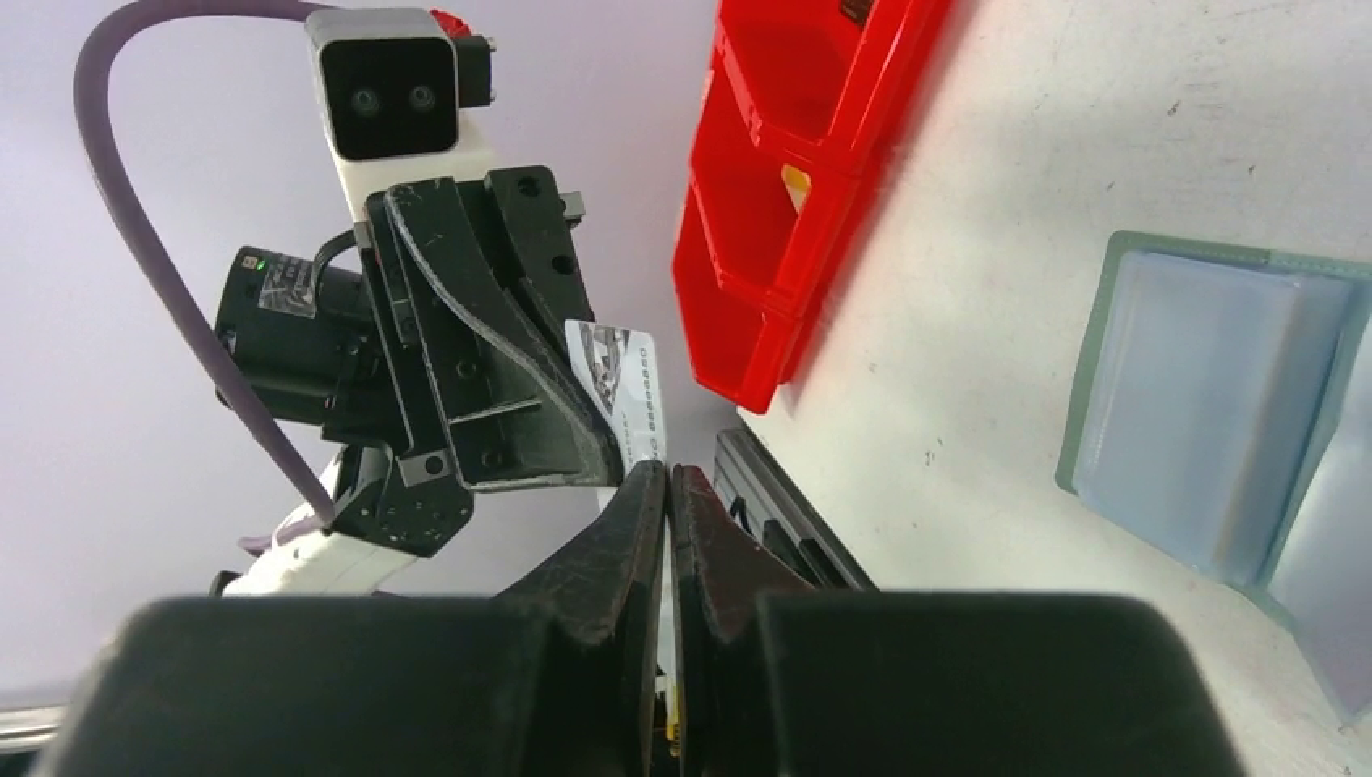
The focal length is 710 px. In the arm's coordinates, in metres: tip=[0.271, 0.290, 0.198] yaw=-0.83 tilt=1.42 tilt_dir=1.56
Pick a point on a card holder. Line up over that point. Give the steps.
Card holder: pixel (1217, 437)
Spot straight below the gripper: (1354, 438)
Error right in the picture ≈ -0.027 m
Error up in the picture ≈ -0.005 m
Picture right, in the arm's axes = (cos(yaw), sin(yaw)) = (cos(-0.83), sin(-0.83)) = (0.675, -0.738)
Picture up, in the arm's axes = (-sin(yaw), cos(yaw)) = (0.738, 0.675)
Move = error right × picture right + error up × picture up = -0.027 × (0.675, -0.738) + (-0.005) × (0.738, 0.675) = (-0.022, 0.017) m
Goal = tip + move = (0.271, 0.290) + (-0.022, 0.017) = (0.249, 0.307) m
Length of the move = √((-0.022)² + 0.017²) = 0.028 m
Lined up to begin with (within 0.02 m)? 0.028 ≥ 0.02, so no
